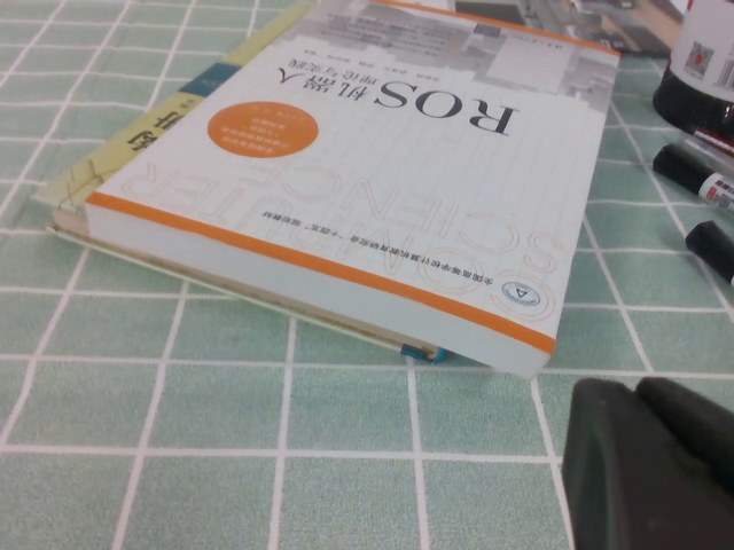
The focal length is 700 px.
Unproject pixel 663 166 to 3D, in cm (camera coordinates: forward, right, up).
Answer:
(37.3, 15.6, 6.1)

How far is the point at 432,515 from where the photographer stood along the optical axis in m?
0.222

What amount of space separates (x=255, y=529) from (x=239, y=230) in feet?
0.371

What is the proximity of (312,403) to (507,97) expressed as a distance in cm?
20.9

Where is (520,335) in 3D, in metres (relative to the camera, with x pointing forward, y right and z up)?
(0.233, 0.050, -0.018)

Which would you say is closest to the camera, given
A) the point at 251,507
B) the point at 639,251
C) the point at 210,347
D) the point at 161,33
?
the point at 251,507

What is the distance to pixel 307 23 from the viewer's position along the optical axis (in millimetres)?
443

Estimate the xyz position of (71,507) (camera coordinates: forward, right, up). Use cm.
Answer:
(22.5, -9.5, -7.2)

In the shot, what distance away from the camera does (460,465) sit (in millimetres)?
236

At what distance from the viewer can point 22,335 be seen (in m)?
0.283

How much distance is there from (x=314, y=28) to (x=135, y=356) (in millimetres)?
256

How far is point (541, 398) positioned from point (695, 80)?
0.243 meters

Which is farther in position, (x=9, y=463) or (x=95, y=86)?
(x=95, y=86)

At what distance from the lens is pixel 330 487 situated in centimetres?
23.0

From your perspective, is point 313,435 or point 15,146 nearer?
point 313,435

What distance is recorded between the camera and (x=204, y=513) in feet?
0.732

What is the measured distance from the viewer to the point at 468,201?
0.295m

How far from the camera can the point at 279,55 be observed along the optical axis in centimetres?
40.6

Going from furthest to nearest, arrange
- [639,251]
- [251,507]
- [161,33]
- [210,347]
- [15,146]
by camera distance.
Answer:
1. [161,33]
2. [15,146]
3. [639,251]
4. [210,347]
5. [251,507]

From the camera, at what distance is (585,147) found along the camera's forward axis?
336 millimetres

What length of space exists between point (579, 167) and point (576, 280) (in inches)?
2.09

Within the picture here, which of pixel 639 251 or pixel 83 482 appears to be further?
pixel 639 251
